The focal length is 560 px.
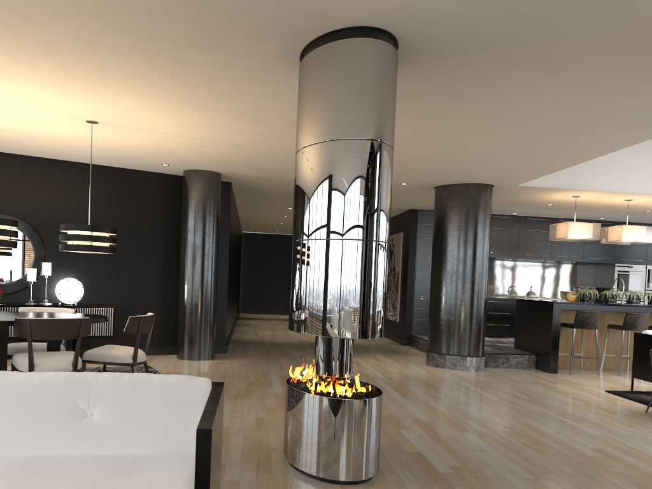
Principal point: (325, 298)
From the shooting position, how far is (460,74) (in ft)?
13.1

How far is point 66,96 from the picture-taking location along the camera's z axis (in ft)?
16.0

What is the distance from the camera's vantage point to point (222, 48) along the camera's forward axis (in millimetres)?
3705

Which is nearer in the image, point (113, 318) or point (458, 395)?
point (458, 395)

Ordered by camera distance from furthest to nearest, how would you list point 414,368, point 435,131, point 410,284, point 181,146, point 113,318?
point 410,284
point 414,368
point 113,318
point 181,146
point 435,131

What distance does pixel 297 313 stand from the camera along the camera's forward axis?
11.9 ft

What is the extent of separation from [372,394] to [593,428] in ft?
8.74

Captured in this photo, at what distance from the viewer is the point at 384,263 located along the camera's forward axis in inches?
136

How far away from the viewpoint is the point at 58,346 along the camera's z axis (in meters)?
5.57

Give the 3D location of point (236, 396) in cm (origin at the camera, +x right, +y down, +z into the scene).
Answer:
(-92, 101, 578)

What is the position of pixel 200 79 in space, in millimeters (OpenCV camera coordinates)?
(-968, -1682, 4327)

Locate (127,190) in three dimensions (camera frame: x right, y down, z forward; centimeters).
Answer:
(-289, -156, 816)

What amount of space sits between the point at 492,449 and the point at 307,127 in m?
2.74

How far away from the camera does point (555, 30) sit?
3.25 metres

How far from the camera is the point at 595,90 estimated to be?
418 cm

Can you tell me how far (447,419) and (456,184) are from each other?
166 inches

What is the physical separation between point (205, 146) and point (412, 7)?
396 centimetres

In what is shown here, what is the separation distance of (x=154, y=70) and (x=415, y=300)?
790cm

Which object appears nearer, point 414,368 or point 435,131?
point 435,131

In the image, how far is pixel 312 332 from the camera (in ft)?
11.4

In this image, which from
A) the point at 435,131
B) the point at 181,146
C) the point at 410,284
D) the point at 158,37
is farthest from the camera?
the point at 410,284

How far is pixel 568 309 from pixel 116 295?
261 inches

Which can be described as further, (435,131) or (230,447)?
(435,131)
